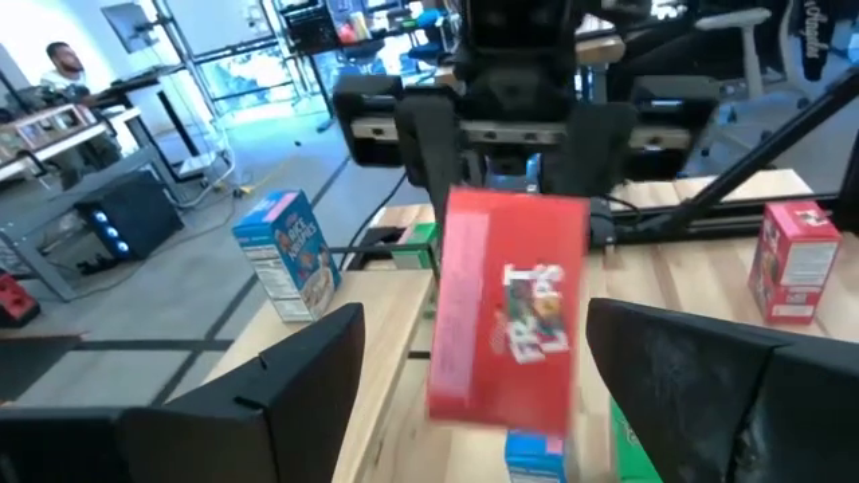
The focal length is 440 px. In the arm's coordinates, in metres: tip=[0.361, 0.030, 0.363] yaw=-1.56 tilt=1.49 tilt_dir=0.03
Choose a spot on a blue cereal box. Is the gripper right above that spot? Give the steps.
Blue cereal box: at (278, 235)
Spot straight below the gripper: (473, 322)
Offset right in the picture ≈ -0.185 m
Offset up in the picture ≈ 0.307 m
Picture right, in the arm's axes = (cos(yaw), sin(yaw)) = (cos(-1.56), sin(-1.56)) = (0.011, -1.000)
Picture up, in the arm's axes = (-sin(yaw), cos(yaw)) = (1.000, 0.011)
Move = offset right × picture right + offset up × picture up = -0.185 × (0.011, -1.000) + 0.307 × (1.000, 0.011) = (0.305, 0.188) m
Goal = tip + move = (0.361, 0.030) + (0.305, 0.188) = (0.666, 0.218) m
Length of the move = √(0.305² + 0.188²) = 0.358 m
Lined up (within 0.02 m)? 0.358 ≥ 0.02, so no
